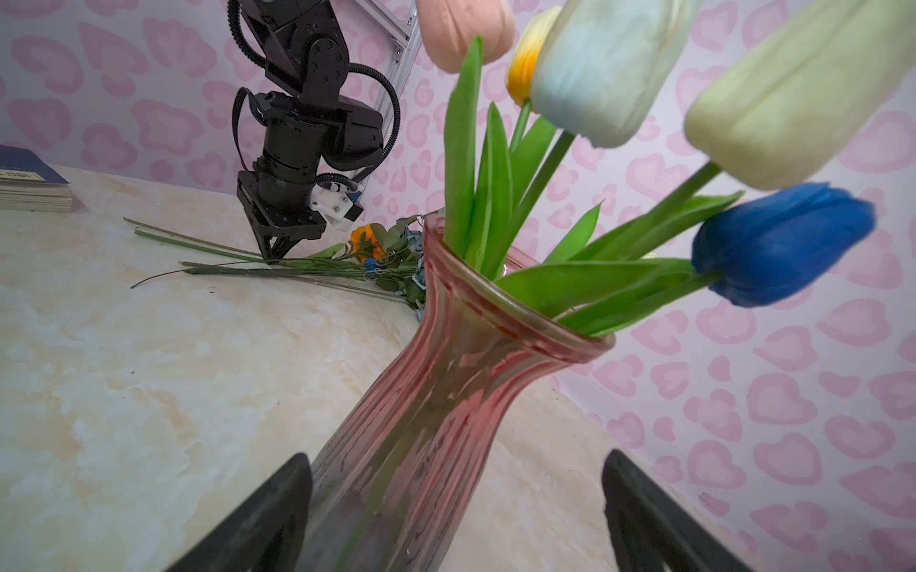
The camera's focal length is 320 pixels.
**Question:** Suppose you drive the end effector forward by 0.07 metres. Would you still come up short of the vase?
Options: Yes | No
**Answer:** No

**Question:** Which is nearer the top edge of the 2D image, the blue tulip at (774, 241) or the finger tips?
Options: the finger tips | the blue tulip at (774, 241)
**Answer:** the blue tulip at (774, 241)

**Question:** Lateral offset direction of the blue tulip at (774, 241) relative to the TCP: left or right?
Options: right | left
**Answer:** right

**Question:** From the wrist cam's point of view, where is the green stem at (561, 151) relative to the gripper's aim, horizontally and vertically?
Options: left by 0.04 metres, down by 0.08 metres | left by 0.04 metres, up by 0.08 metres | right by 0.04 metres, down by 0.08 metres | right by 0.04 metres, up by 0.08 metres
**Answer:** right by 0.04 metres, up by 0.08 metres

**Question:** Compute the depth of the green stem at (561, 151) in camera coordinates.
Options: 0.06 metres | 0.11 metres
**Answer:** 0.11 metres

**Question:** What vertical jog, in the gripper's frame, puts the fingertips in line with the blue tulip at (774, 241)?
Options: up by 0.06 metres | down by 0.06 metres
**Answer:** up by 0.06 metres

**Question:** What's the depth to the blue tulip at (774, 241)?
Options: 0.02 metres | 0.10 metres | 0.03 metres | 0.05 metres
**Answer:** 0.10 metres

